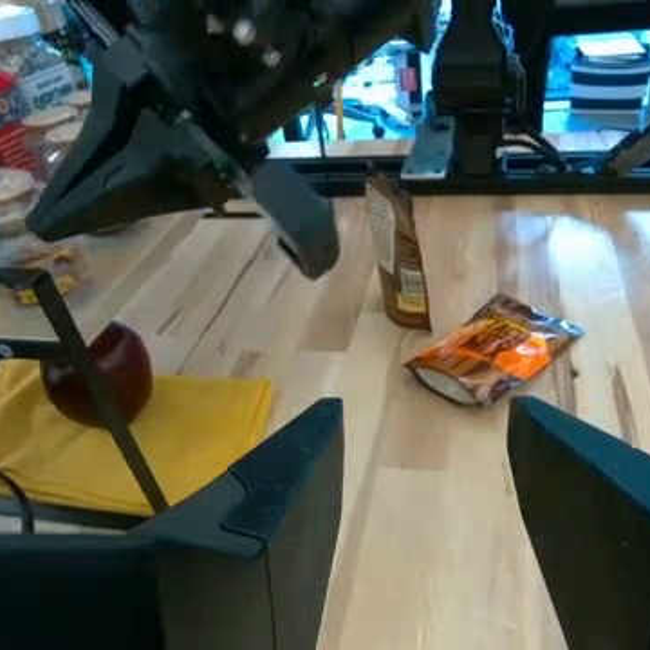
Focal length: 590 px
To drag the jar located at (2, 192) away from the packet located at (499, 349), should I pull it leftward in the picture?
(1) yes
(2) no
1
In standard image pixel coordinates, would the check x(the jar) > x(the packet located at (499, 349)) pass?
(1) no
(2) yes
1
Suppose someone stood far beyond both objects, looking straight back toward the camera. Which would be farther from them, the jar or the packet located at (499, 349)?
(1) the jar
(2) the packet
1
